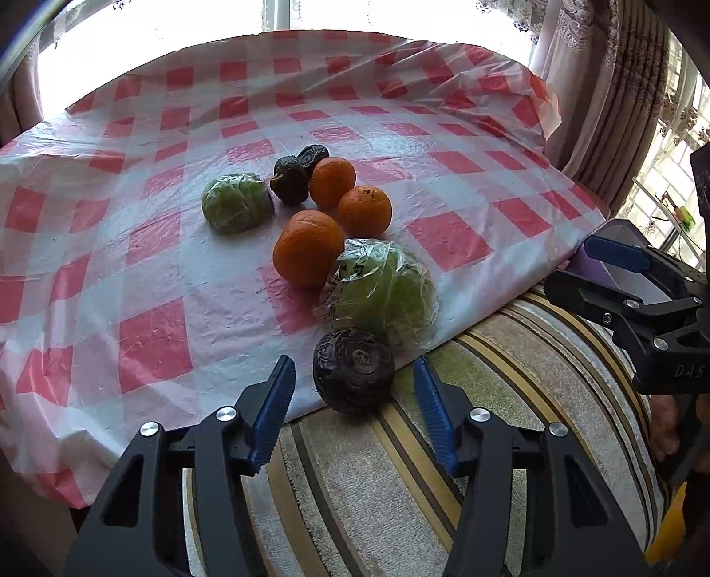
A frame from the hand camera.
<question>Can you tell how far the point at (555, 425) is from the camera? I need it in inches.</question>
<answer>2.4 inches</answer>
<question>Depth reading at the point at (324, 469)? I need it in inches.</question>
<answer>3.9 inches</answer>
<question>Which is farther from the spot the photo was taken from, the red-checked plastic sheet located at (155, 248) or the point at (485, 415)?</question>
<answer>The red-checked plastic sheet located at (155, 248)</answer>
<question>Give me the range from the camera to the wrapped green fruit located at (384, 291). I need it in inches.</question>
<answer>5.1 inches</answer>
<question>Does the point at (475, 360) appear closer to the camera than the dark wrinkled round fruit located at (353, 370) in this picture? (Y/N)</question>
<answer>N</answer>
